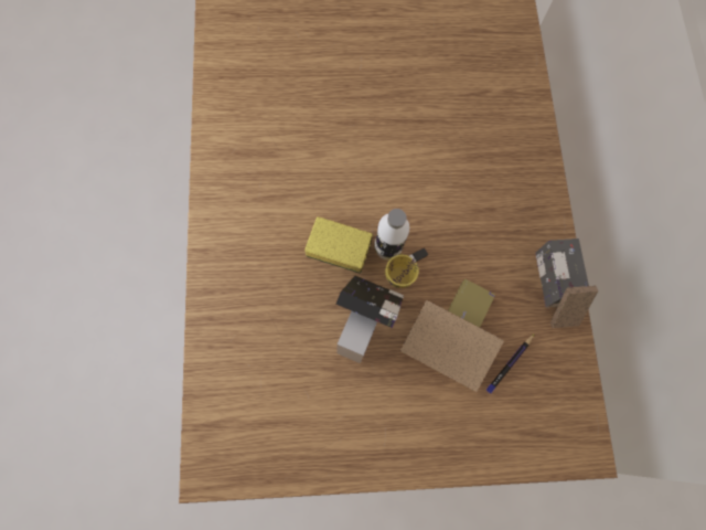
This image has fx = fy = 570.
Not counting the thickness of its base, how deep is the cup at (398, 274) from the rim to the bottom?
4 cm

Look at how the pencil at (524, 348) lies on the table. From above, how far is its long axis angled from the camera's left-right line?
48°

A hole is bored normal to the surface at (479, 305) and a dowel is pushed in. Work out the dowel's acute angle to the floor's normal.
0°

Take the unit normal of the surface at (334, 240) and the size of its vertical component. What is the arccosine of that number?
0°

